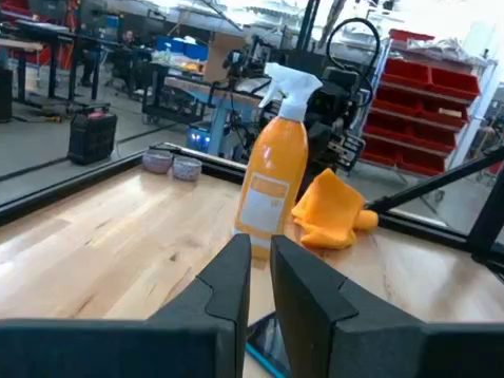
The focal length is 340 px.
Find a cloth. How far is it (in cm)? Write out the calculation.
Position in the image: (327, 212)
Edges: (307, 189), (352, 244)
Span in the image = sqrt((352 - 307)^2 + (244 - 189)^2) = 71 px
Actual span: about 12.6 cm
Distance from the camera = focal length * actual span / span in the image = 340 * 12.6 / 71 = 60.3 cm
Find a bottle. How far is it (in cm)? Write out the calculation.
Position in the image: (278, 157)
Edges: (258, 258), (294, 69)
Span in the image = sqrt((294 - 258)^2 + (258 - 69)^2) = 192 px
Actual span: about 26.2 cm
Distance from the camera = focal length * actual span / span in the image = 340 * 26.2 / 192 = 46.4 cm
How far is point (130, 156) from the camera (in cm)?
75.4
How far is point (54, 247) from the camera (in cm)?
41.8
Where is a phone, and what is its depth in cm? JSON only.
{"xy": [264, 346], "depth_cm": 33.8}
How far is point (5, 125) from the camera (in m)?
3.700
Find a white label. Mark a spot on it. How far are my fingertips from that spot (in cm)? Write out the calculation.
Where the fingertips would meet: pixel (259, 250), depth: about 11.0 cm
White label: pixel (269, 189), depth: about 46.0 cm
Forward = object depth - fingertip depth = 46.0 - 11.0 = 35.0 cm
Right of the fingertips: about 4.5 cm
Down from the fingertips: about -2.1 cm
Distance = sqrt(forward^2 + right^2 + down^2) = sqrt(35.0^2 + 4.5^2 + (-2.1)^2) = 35.4 cm
